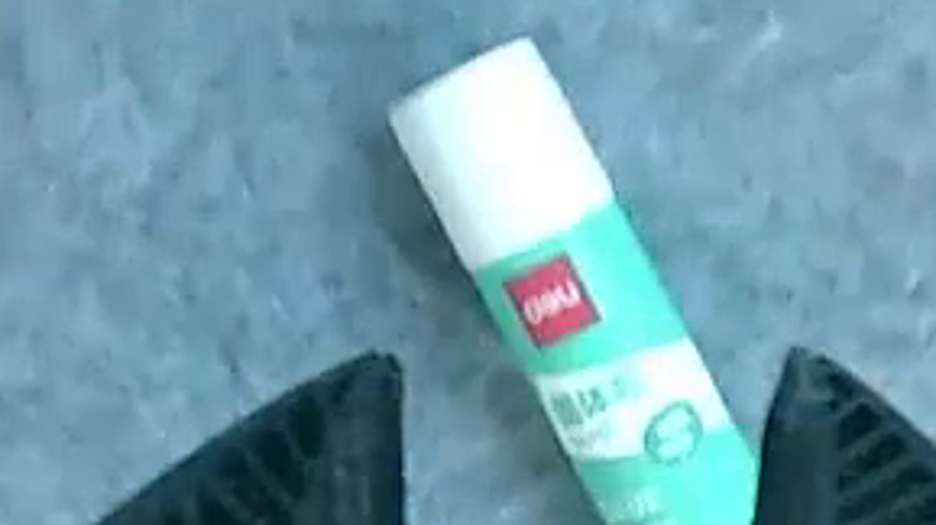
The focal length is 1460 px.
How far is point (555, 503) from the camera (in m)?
0.183
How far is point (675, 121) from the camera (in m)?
0.185
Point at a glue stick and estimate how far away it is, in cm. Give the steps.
Pixel: (493, 144)
Endpoints: (550, 423), (693, 347)
Apparent span = sqrt((693 - 550)**2 + (423 - 347)**2) = 162 px
Actual span ~ 1.9 cm
Distance from the camera = focal length * actual span / apparent span = 1460 * 1.9 / 162 = 17.1 cm
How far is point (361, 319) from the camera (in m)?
0.184
